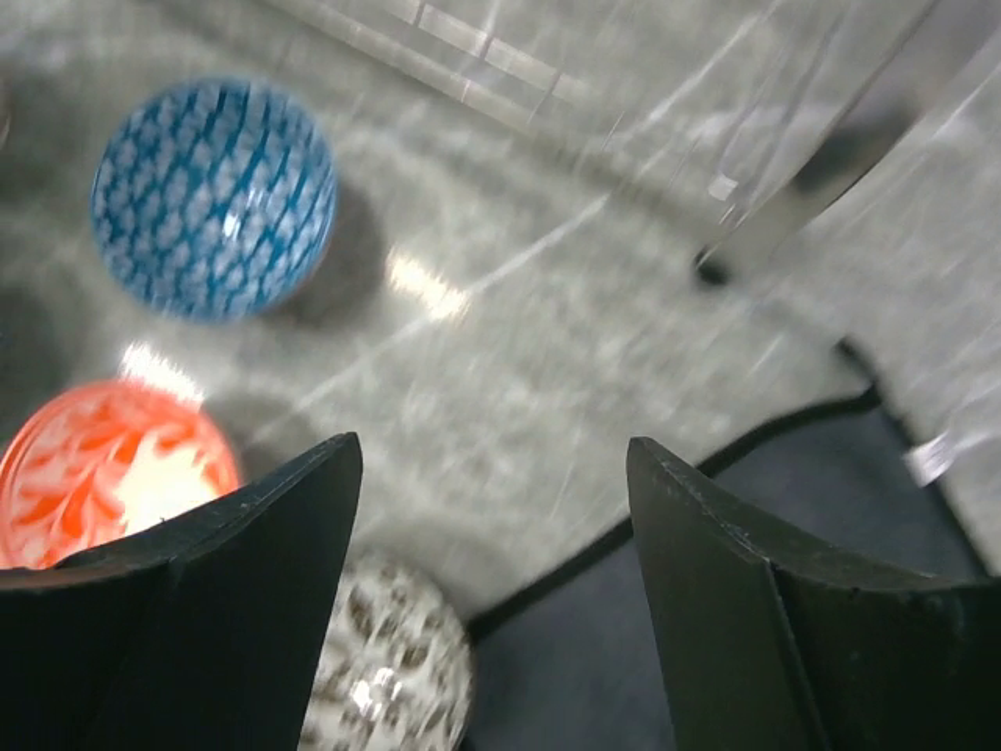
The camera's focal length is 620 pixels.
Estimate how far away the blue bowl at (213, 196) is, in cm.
29.2
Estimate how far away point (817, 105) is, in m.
0.348
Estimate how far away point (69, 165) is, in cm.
35.1
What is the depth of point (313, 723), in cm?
29.9
